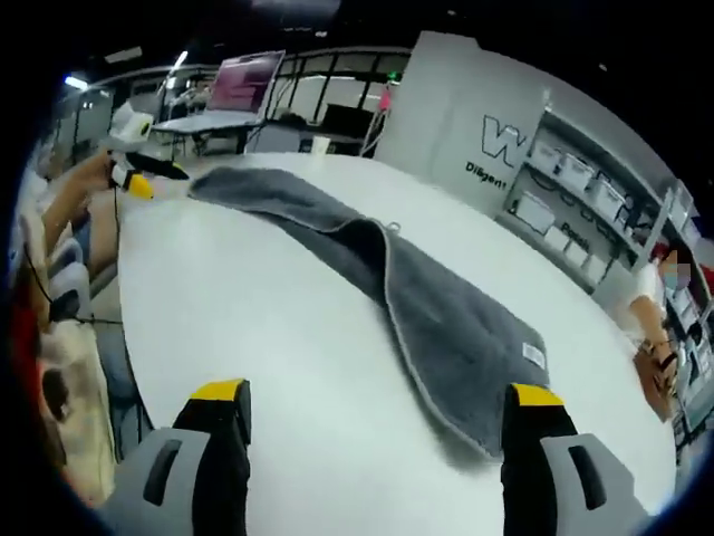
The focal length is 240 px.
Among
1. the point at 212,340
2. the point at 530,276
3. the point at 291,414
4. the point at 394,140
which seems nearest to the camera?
the point at 291,414

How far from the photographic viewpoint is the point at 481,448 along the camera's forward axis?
15.0cm

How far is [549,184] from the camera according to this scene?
1.859 m

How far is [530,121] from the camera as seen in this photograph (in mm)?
1700

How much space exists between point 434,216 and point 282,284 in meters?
0.532

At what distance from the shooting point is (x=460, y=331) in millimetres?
265

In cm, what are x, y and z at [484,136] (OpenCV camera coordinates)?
(128.8, -158.8, 209.0)

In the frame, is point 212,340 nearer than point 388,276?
Yes

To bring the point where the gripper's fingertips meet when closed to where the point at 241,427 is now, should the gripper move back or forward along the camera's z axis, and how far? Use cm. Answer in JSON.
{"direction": "back", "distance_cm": 5.8}

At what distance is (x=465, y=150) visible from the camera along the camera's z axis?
2.266 metres

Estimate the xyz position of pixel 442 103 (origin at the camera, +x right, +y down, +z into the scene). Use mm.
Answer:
(833, -2020, 2096)

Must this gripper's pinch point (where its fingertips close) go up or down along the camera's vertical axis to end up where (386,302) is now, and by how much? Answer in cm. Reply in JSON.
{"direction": "up", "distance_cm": 2.7}

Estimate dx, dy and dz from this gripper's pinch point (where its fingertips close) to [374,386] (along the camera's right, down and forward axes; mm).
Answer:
(-8, 39, 62)

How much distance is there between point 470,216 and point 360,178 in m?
0.443

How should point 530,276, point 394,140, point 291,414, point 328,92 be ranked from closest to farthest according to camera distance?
point 291,414, point 530,276, point 394,140, point 328,92

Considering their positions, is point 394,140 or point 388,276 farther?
point 394,140

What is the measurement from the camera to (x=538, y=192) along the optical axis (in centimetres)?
197.0

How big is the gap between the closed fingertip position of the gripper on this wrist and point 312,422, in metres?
0.077

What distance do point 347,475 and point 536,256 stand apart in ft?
3.326

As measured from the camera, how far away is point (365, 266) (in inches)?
12.20

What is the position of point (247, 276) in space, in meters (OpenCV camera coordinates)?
(-0.140, -0.002, 0.243)

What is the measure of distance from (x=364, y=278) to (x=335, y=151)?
2678mm

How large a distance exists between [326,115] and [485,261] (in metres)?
4.076

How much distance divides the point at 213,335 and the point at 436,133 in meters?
2.897

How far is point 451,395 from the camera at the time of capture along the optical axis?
194mm

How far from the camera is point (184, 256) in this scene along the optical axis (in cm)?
22.8

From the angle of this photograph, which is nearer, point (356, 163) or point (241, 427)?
point (241, 427)
